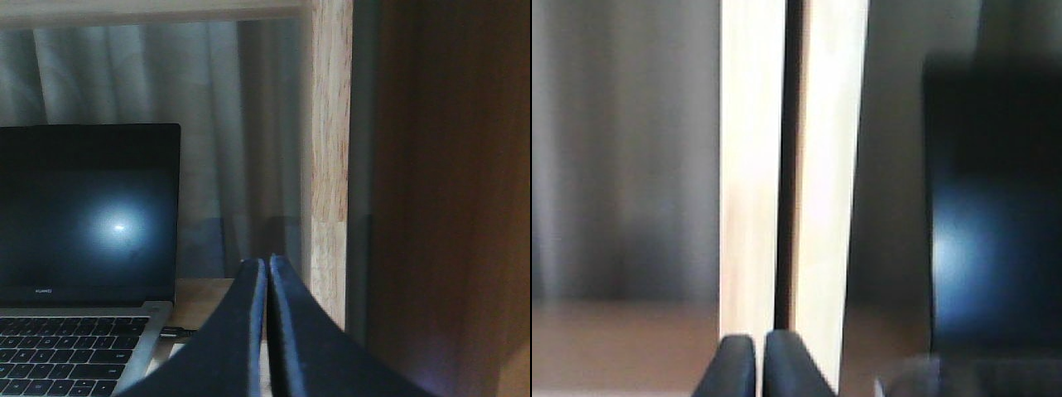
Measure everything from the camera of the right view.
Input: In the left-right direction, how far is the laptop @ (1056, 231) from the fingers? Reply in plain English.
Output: For the laptop @ (1056, 231): 23.2cm right.
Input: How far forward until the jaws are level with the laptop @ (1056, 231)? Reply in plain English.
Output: Roughly 35.7cm ahead of the tips.
